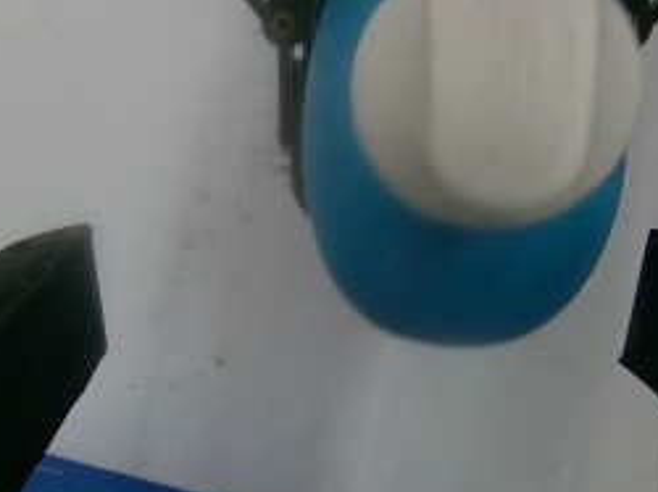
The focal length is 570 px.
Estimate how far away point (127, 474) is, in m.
0.347
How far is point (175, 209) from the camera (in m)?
0.365
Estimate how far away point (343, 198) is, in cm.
8.3
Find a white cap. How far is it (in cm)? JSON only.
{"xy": [496, 72], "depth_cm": 6.0}
